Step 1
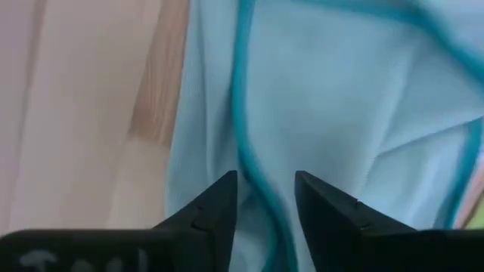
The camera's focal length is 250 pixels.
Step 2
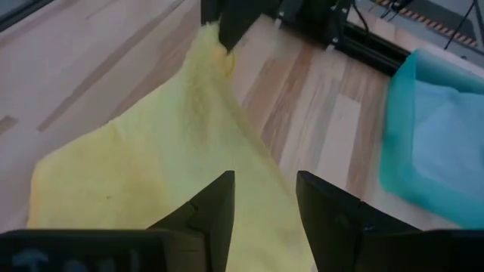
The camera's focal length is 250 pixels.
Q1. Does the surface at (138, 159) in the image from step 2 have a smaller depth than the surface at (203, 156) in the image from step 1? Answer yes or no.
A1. No.

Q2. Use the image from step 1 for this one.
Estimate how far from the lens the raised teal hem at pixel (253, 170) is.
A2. 4.8 inches.

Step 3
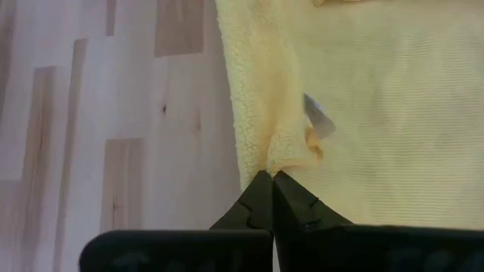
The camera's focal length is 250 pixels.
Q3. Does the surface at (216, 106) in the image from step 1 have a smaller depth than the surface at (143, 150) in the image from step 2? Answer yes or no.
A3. Yes.

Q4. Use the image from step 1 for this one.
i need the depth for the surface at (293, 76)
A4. 4.7 inches.

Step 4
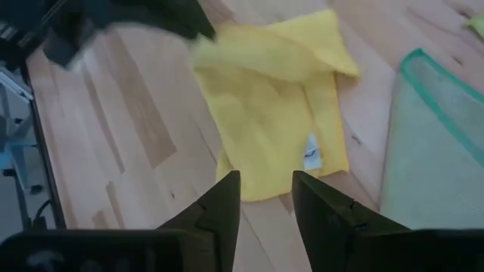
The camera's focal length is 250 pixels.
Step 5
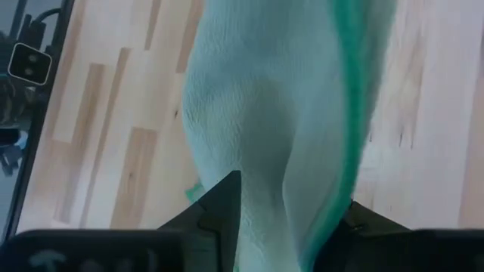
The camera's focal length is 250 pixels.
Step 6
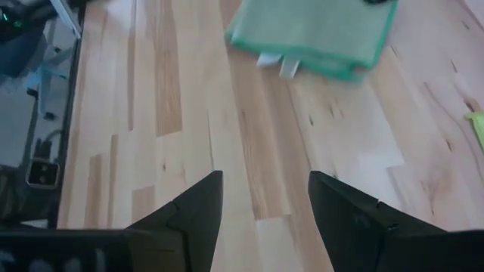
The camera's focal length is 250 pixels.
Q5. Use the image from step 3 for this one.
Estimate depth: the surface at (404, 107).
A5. 7.0 inches.

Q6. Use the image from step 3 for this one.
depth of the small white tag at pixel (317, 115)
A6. 7.4 inches.

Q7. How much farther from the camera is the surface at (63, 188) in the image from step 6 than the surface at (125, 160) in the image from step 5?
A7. 4.0 inches.

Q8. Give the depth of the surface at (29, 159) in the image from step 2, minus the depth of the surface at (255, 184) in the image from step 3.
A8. 6.5 inches.

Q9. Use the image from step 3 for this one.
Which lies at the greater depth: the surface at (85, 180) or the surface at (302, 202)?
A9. The surface at (85, 180).

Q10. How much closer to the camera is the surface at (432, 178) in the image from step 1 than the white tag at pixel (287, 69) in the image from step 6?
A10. 7.7 inches.

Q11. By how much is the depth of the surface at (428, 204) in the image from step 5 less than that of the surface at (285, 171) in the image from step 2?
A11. 3.6 inches.

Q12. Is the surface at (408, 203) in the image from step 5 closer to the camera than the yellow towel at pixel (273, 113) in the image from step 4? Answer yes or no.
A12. Yes.

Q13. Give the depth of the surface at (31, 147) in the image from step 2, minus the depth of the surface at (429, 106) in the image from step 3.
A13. 3.3 inches.

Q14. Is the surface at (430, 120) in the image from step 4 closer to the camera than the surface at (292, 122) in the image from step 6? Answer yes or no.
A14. Yes.

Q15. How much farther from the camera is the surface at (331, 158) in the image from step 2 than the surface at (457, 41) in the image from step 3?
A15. 6.5 inches.

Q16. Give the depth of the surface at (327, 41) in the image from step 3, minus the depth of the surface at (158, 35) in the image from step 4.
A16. -7.7 inches.

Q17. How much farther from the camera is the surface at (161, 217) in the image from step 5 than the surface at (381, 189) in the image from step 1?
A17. 5.4 inches.

